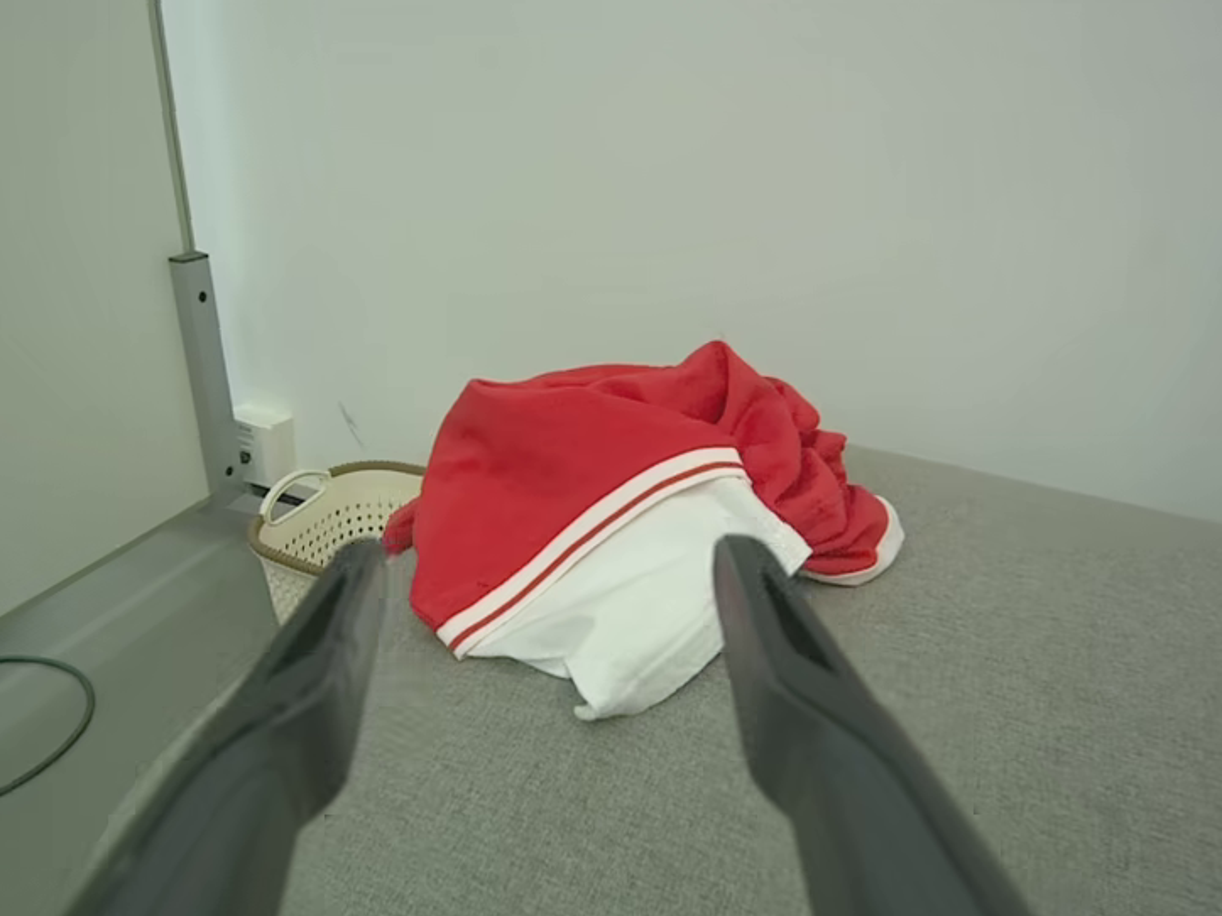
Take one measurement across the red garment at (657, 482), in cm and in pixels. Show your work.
True span: about 25.3 cm
Edge pixels: (385, 532), (843, 449)
Apparent span = sqrt((843 - 385)^2 + (532 - 449)^2) = 465 px
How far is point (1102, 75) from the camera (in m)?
0.549
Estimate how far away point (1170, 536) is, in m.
0.427
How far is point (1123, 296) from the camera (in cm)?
58.1
